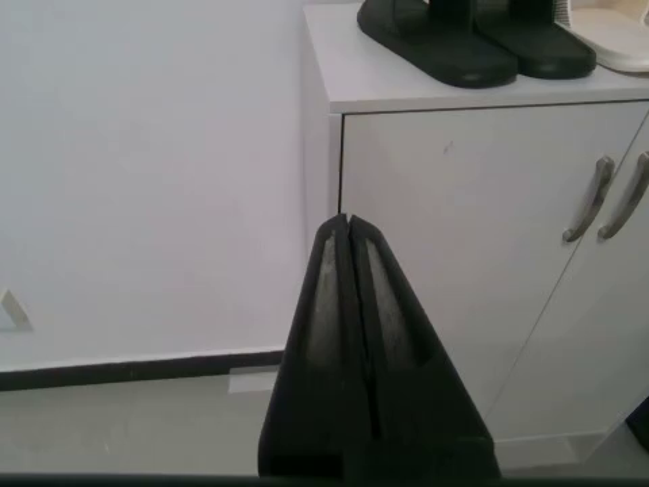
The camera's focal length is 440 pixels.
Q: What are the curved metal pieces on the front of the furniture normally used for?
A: Pulling the doors open
Q: How far does the camera sit from the surface at (569,213) in centimetres?
A: 45.1
Q: Which object has the greater depth, the surface at (500,104) or the surface at (521,392)?
A: surface at (521,392)
Q: quick check: the surface at (519,106) or the handles at pixel (630,200) closer to cam?
A: surface at (519,106)
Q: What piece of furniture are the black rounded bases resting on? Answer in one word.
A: Cabinet
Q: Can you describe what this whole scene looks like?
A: A black two-fingered gripper points into a plain indoor space with a pale wall, a dark baseboard and a light, shiny floor. On the right is a white cabinet with two doors, and some black objects with rounded bases and a whitish item sit on top of it. A wall plate is partly visible low on the left.
